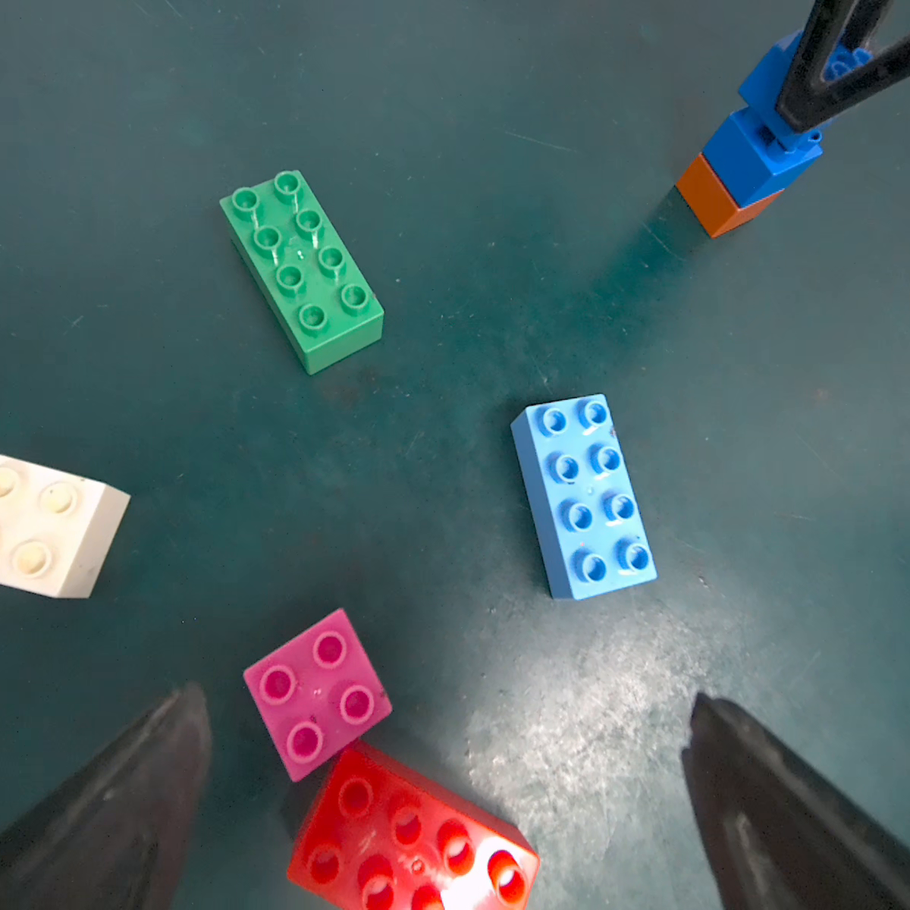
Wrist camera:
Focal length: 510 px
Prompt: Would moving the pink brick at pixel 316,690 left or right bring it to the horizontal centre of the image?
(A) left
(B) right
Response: (B) right

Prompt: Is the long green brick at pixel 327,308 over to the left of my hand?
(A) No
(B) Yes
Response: (B) Yes

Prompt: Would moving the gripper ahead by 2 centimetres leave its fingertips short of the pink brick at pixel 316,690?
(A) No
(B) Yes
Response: (B) Yes

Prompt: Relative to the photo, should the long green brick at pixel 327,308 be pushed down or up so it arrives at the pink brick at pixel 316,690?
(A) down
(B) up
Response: (A) down

